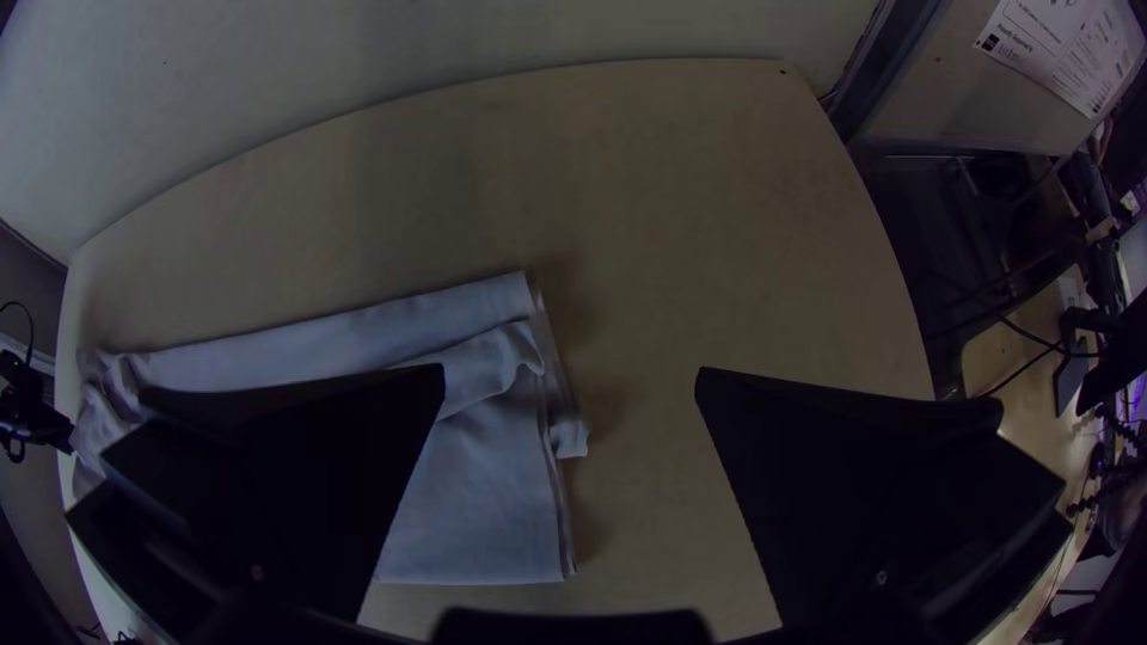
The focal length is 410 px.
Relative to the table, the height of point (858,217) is 0.0 inches.
